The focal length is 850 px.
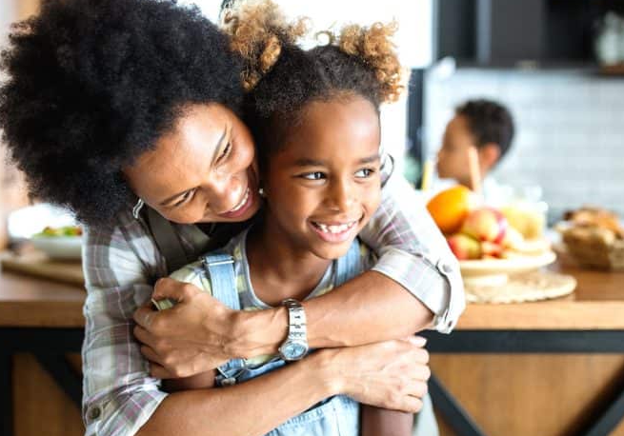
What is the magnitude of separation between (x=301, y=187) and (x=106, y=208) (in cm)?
19

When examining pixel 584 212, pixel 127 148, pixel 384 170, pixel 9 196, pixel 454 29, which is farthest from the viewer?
pixel 454 29

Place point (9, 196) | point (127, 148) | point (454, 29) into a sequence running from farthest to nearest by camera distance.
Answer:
point (454, 29)
point (9, 196)
point (127, 148)

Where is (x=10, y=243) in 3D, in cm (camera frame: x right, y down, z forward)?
(-101, 8, 284)

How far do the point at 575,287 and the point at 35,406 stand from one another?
2.91 feet

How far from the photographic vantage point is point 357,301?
0.84m

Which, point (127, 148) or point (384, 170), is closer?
point (127, 148)

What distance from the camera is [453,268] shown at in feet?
2.87

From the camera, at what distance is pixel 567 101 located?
11.4 feet

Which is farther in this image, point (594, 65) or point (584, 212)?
point (594, 65)

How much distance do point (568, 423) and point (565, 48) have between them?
7.86ft

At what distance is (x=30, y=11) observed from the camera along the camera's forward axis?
10.4 feet

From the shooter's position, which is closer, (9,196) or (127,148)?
(127,148)

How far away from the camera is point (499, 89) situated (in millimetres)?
3464

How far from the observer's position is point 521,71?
3.41 meters

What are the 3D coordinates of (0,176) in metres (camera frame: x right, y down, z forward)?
(-1.00, -0.13, 2.73)

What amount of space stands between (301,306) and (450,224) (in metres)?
0.54

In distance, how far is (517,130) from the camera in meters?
3.46

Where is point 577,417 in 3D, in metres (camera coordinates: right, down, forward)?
(0.44, 0.33, 1.41)

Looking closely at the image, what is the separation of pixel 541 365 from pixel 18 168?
3.10 feet

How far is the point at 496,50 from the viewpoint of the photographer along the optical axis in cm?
325

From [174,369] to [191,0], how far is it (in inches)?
13.9

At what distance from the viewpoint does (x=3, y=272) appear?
151cm
